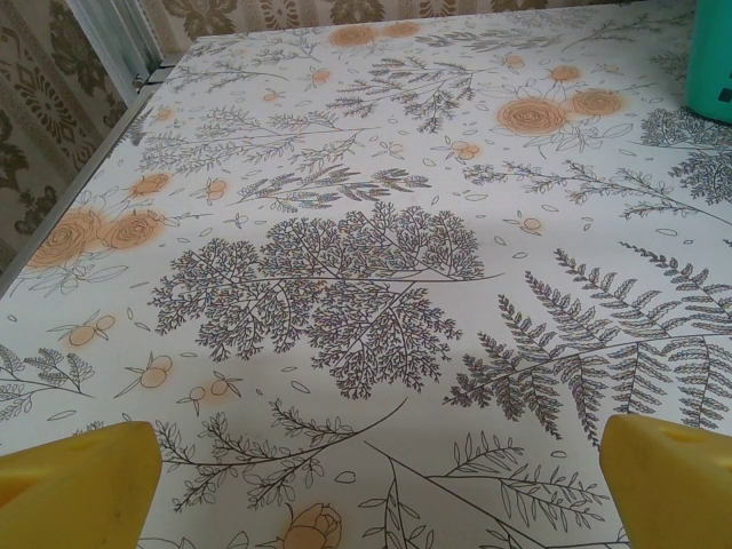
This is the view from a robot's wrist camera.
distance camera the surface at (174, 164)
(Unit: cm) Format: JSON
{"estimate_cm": 28.0}

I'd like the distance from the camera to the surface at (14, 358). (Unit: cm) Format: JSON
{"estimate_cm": 19.8}

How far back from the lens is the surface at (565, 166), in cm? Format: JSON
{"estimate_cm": 23.7}

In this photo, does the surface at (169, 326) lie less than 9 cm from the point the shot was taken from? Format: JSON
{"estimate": false}

